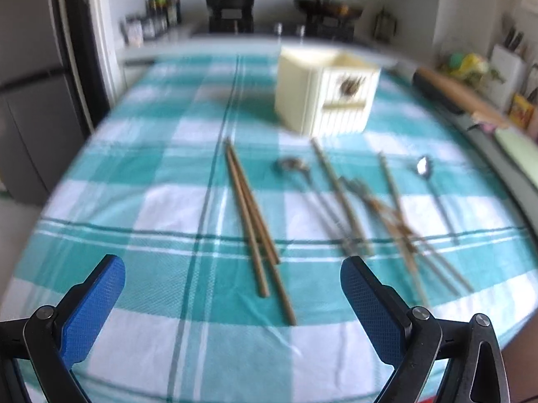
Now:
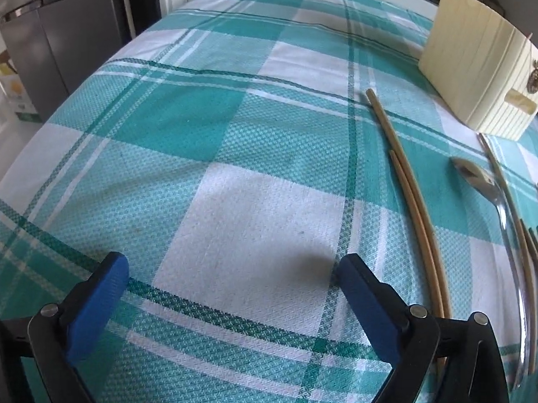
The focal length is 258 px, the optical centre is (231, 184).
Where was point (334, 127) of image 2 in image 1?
[205, 161]
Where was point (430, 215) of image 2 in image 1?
[253, 186]
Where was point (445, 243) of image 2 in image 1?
[264, 196]
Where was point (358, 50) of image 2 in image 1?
[231, 111]
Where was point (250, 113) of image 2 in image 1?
[166, 163]
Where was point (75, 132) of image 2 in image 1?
[86, 183]
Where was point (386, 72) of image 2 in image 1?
[246, 121]
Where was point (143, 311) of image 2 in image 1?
[131, 237]
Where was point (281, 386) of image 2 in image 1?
[185, 251]
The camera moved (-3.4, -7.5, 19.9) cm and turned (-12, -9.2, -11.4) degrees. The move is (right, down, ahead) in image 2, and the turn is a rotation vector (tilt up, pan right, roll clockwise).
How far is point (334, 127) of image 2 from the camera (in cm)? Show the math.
Match in image 1: (205, 161)
Lens distortion: too large to triangulate
Depth ~ 16.5 cm
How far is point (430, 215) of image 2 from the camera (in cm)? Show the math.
Match in image 1: (253, 186)
Lens distortion: too large to triangulate
Depth ~ 12.4 cm
